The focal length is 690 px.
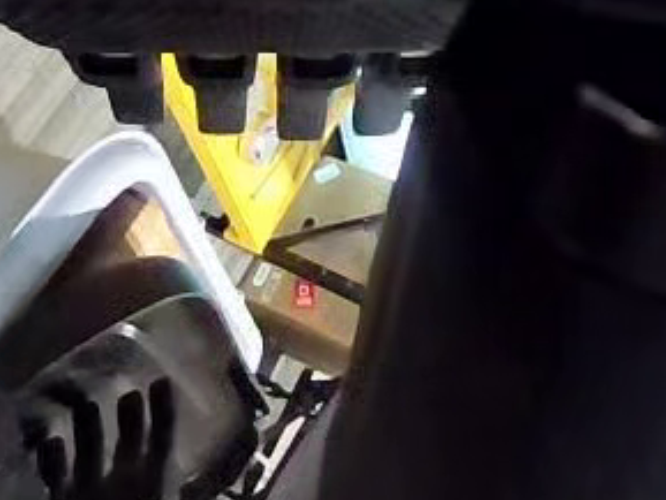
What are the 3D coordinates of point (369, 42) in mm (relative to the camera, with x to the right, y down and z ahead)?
(4, -22, 72)

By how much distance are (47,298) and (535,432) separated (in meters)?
0.359

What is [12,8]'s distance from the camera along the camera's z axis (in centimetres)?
6.2

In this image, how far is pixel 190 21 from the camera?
66mm

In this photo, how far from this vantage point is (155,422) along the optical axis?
387mm

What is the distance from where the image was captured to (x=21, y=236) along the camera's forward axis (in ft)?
1.173

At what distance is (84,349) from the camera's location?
354 mm

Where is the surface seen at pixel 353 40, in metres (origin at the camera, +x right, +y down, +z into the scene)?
(0.002, -0.022, 0.071)

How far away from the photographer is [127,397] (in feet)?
1.221

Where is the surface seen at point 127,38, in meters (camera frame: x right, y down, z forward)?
(-0.022, -0.022, 0.071)

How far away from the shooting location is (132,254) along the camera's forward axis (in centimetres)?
40.6

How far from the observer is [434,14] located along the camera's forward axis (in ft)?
0.205

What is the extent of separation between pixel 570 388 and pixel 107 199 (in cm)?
37.2

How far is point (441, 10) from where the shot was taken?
0.203 ft
